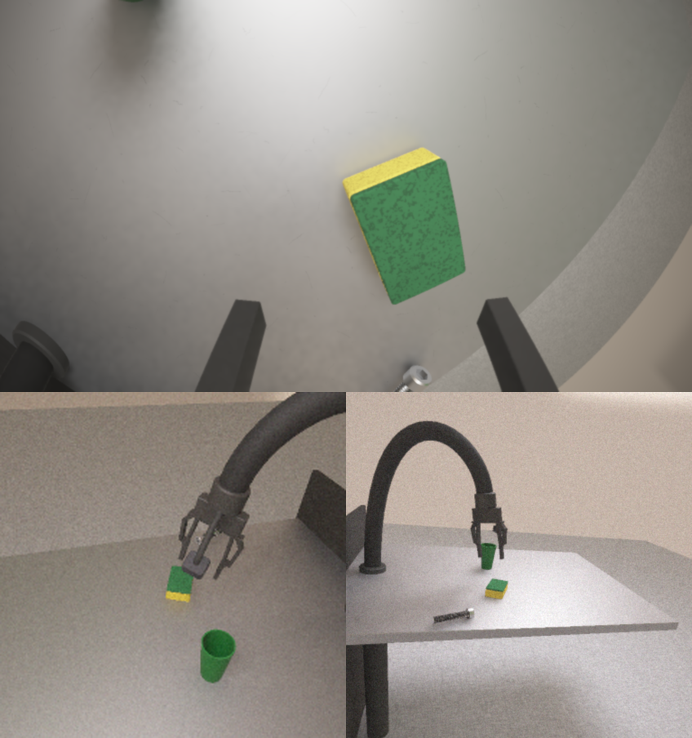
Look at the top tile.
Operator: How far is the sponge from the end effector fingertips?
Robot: about 8.9 centimetres
